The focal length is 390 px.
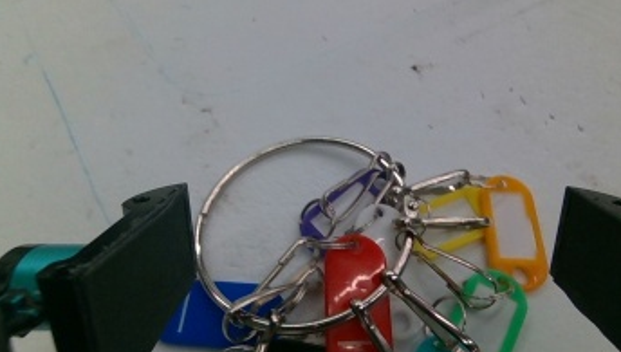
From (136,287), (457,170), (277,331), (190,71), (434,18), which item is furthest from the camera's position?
(434,18)

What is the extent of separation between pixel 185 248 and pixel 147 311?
2.0 centimetres

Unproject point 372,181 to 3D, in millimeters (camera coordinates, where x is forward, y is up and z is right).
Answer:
(167, -2, 27)

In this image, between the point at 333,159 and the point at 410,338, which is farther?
the point at 333,159

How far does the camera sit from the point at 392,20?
9.73 inches

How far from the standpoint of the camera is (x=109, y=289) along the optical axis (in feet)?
0.207

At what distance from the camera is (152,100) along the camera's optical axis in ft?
0.691

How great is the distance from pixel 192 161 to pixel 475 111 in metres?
0.143

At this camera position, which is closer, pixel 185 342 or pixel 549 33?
pixel 185 342

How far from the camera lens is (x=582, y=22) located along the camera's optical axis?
0.793 feet

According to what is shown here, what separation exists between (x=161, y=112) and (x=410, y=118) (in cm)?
12.7

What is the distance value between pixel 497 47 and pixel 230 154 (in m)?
0.169

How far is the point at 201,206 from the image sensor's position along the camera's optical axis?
0.170m

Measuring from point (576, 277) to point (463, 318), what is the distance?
0.057 m

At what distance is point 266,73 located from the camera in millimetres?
221

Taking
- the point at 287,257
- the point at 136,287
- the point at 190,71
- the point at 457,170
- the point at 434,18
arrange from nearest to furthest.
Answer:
the point at 136,287 < the point at 287,257 < the point at 457,170 < the point at 190,71 < the point at 434,18

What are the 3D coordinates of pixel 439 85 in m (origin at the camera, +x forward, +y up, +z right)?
(0.210, 0.049, 0.070)

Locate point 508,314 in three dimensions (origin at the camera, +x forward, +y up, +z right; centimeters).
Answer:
(13.6, -5.0, 7.1)

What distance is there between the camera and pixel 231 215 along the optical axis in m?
0.167

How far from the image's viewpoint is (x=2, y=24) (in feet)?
0.844

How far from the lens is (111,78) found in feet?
0.730

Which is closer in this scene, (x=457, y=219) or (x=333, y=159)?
(x=457, y=219)

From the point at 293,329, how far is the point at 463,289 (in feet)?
0.208
